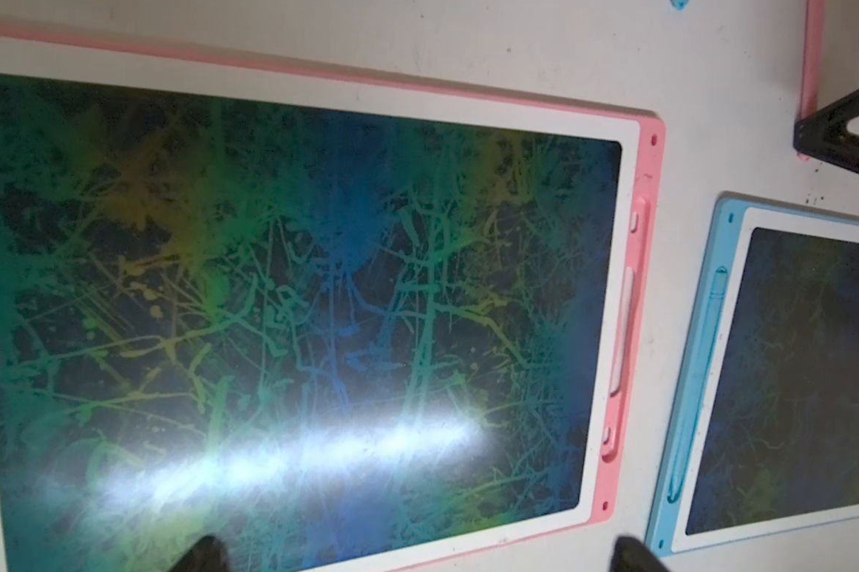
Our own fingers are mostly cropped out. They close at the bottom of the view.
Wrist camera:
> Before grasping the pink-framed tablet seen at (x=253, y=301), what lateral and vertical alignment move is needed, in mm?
Left 59 millimetres; up 3 millimetres.
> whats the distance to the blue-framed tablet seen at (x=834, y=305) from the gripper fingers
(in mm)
Approximately 323 millimetres.
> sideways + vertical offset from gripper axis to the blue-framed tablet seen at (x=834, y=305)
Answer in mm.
Right 250 millimetres; down 58 millimetres.
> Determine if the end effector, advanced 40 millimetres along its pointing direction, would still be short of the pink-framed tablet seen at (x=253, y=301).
Yes.
